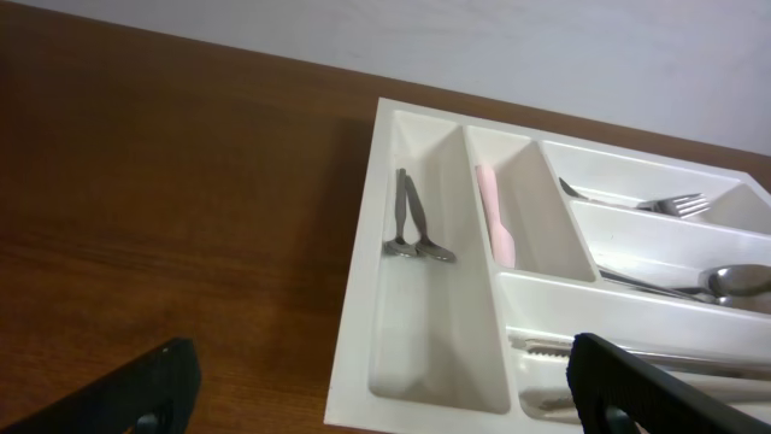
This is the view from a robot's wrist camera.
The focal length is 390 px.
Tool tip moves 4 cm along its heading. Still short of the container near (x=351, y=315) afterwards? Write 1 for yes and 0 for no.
1

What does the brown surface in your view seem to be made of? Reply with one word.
Wood

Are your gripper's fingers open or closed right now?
Open, spread wide apart

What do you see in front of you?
A white divided cutlery tray holding spoons, a fork and other utensils sits on a dark brown wooden surface, with black gripper fingers at the bottom edge.

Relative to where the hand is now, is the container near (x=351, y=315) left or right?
Left

